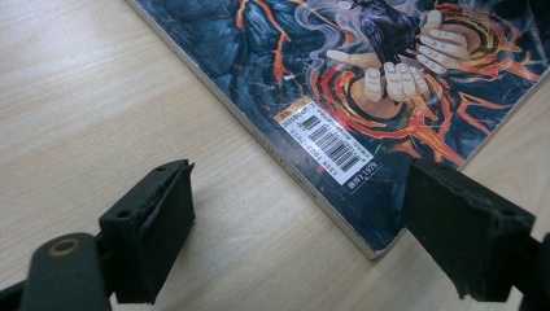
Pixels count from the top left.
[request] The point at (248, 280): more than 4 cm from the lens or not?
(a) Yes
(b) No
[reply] a
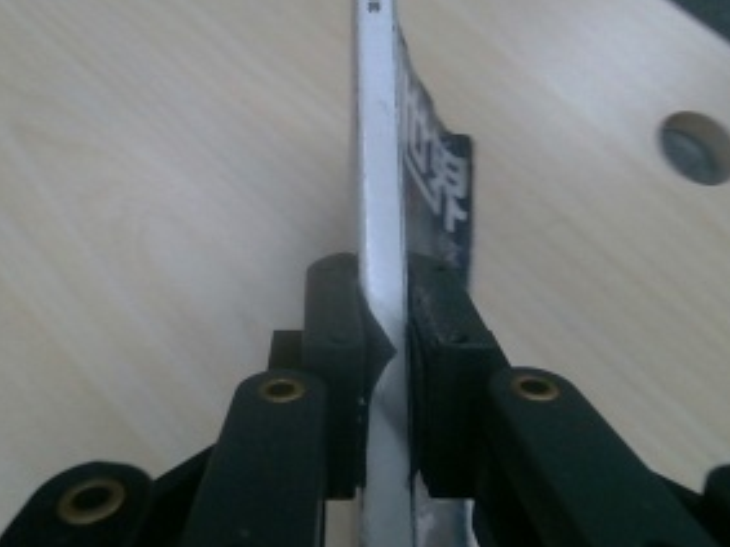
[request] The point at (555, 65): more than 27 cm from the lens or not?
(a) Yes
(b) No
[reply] a
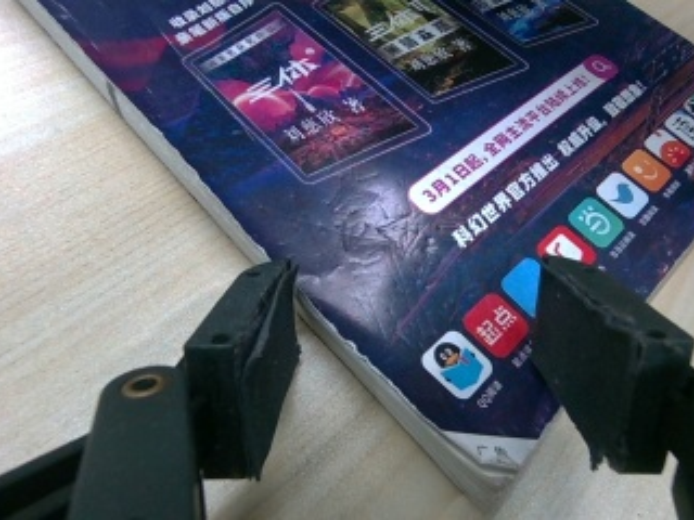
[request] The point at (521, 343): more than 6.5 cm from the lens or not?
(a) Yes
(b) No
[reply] a
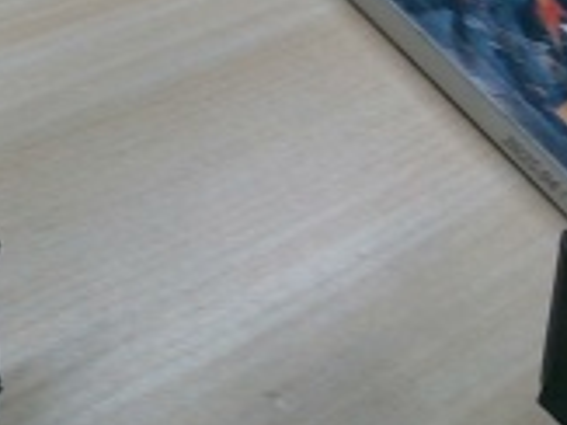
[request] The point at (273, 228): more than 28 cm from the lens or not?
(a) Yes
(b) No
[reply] b
